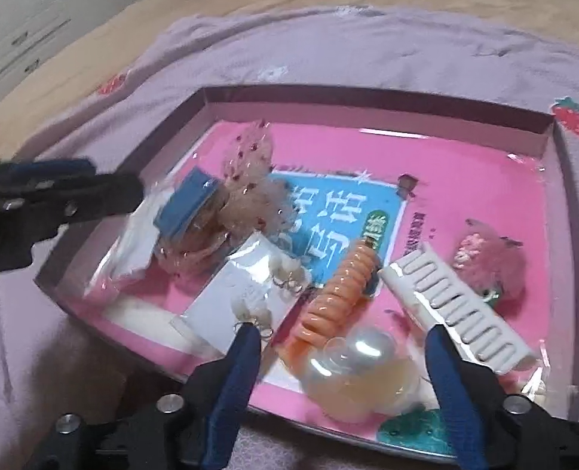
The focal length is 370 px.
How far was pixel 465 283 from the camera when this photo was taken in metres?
0.139

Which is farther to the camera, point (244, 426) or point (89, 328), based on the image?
point (89, 328)

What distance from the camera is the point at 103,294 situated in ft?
0.751

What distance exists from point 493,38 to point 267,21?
323 millimetres

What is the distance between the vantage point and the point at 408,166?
0.799 ft

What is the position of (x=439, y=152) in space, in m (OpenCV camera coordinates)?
(0.107, -0.061, 0.246)

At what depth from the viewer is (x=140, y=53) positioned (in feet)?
2.086

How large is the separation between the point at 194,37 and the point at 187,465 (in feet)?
1.824

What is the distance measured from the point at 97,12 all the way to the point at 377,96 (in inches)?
102.26

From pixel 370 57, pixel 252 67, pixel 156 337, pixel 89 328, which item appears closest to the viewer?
pixel 89 328

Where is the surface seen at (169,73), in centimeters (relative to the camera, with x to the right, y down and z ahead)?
(-16.5, -21.2, 43.7)

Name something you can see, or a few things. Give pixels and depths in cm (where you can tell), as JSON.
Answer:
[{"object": "shallow tray", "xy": [561, 129], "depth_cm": 18.8}, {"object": "orange coil tie", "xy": [343, 294]}, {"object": "blue box", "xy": [185, 200], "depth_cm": 19.9}, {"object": "white comb clip", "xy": [456, 308], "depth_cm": 13.2}, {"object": "pearl hair ornament", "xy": [361, 367], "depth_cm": 12.1}]

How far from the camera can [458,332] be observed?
125mm

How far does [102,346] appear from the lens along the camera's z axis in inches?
7.87

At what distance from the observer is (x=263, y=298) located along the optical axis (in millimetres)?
176

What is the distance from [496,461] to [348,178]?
20.6cm

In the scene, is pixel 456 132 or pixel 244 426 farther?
pixel 456 132

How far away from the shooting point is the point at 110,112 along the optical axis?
0.376m
